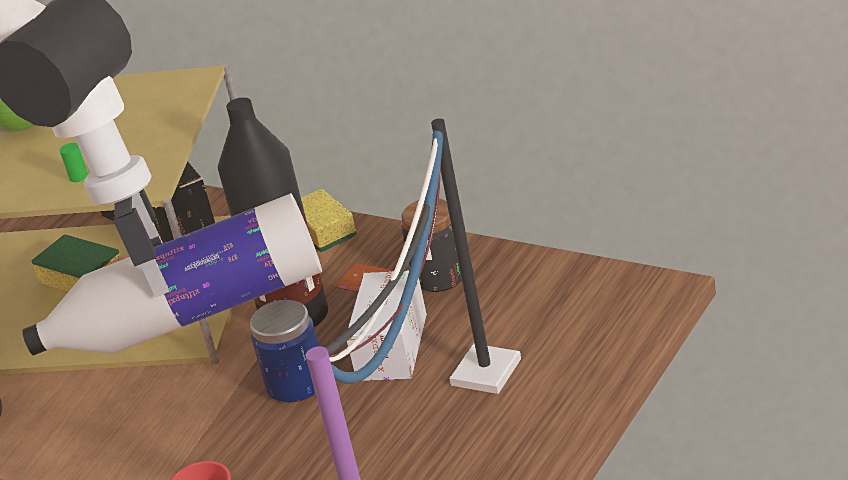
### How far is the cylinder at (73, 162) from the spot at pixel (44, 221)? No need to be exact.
0.5 m

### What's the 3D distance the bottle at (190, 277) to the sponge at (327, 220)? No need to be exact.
0.6 m

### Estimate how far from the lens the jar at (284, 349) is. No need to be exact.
2.1 m

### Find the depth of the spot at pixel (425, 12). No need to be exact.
4.3 m

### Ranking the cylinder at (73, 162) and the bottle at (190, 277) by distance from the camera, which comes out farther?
the cylinder

